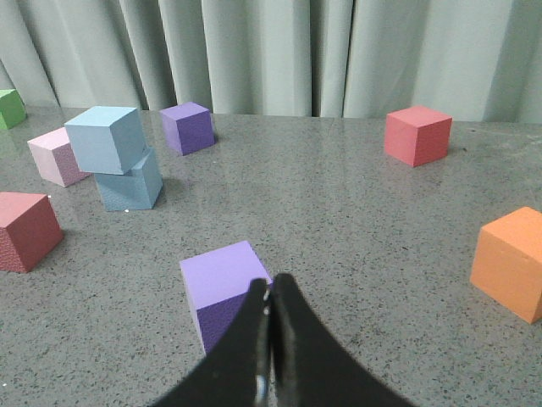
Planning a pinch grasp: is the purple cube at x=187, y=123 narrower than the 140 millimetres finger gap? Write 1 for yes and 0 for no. 1
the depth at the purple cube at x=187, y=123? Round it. roughly 65 centimetres
